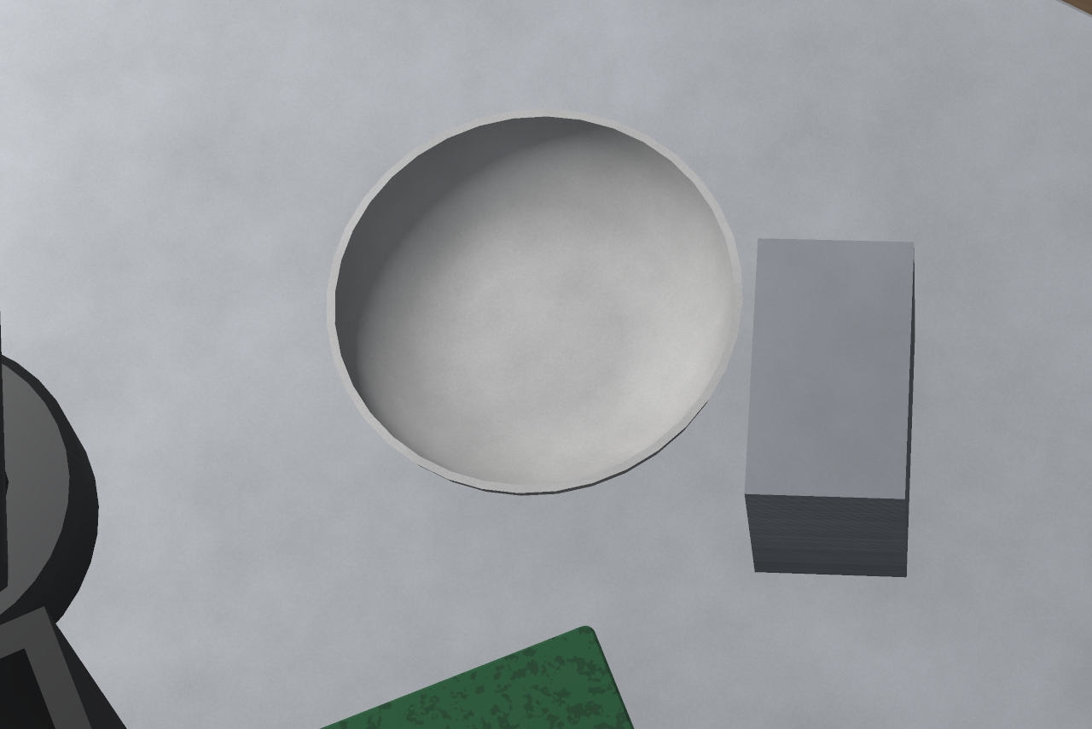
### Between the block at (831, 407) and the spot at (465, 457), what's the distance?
~0.14 m

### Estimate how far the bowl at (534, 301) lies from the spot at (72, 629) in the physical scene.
~0.20 m

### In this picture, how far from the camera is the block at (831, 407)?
~1.24 m

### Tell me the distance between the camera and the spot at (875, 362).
~1.25 m

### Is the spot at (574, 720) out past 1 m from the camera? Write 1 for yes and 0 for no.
1

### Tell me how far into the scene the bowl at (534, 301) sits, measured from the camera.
~1.35 m

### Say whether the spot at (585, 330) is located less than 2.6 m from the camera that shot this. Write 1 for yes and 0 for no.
1

